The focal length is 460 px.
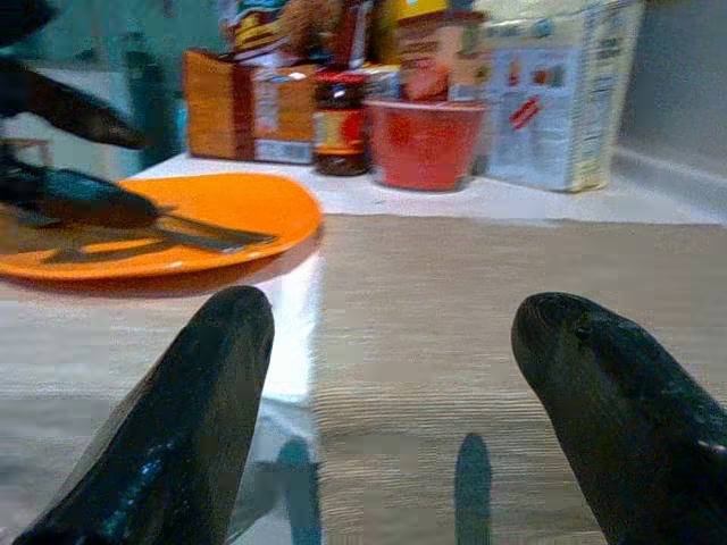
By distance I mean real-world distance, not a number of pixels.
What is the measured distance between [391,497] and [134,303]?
0.149 m

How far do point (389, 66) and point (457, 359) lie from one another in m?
0.448

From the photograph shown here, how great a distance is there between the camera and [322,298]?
240 mm

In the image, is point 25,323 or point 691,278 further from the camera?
point 691,278

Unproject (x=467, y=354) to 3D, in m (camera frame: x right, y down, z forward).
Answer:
(0.044, 0.037, 0.197)

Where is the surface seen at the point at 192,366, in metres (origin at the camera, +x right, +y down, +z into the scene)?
(-0.025, 0.014, 0.068)

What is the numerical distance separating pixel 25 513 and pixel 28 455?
1.38 inches

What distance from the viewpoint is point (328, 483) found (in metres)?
0.180

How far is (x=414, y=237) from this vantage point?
0.335 m

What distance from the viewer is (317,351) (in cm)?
19.5

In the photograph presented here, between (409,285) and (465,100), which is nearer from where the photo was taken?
(409,285)

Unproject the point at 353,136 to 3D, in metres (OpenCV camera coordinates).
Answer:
(-0.012, -0.147, 0.508)

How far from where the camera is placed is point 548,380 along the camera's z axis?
91mm

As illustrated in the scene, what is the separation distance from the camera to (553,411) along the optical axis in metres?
0.090

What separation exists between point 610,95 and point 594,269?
268 millimetres

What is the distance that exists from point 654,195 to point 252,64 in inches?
18.45

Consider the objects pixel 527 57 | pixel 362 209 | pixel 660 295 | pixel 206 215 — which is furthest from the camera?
pixel 527 57

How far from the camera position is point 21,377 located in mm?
171

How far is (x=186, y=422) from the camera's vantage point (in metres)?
0.058

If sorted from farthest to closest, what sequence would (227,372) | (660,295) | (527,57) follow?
(527,57) > (660,295) > (227,372)

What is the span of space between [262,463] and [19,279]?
0.549 ft

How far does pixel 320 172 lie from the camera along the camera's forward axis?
52.6 cm

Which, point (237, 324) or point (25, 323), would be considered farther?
point (25, 323)
